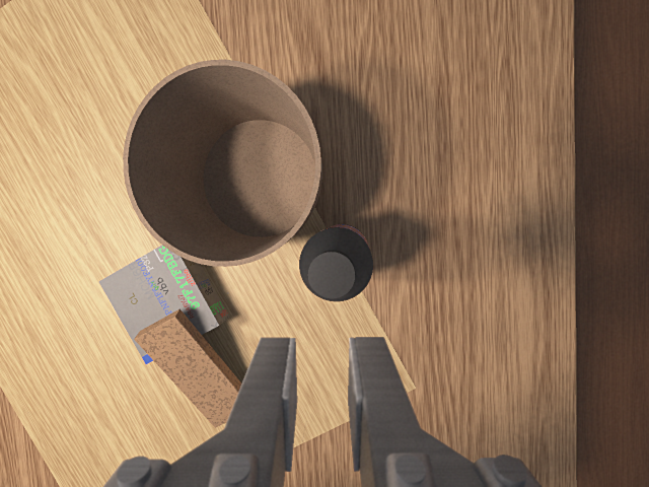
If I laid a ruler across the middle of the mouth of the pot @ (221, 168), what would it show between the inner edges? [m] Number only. 0.144
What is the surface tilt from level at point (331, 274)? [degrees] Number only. 0
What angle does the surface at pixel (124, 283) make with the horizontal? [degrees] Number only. 0
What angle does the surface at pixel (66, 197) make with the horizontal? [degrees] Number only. 0
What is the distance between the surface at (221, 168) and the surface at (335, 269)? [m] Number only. 0.214
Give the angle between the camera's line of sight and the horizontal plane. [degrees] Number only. 83
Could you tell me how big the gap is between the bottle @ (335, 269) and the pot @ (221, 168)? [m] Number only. 0.010
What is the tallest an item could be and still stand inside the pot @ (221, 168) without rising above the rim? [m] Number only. 0.111
